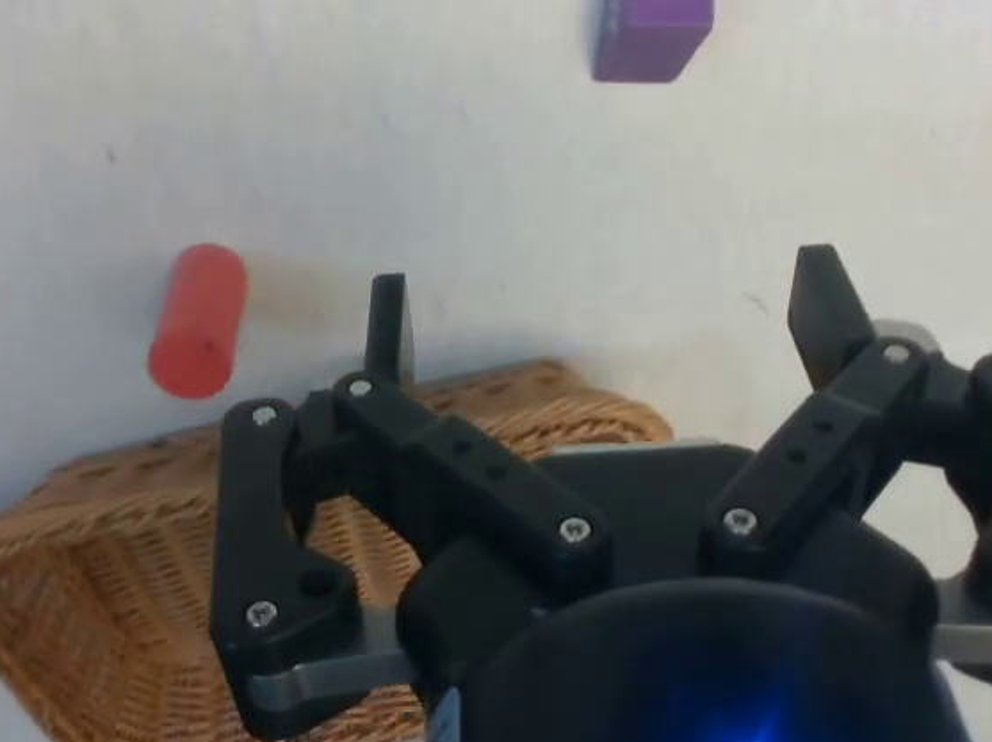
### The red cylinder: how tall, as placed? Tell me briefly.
It stands 0.062 m high.

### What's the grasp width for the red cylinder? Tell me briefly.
Around 0.025 m across.

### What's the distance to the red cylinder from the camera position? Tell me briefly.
It's roughly 0.372 m from the lens.

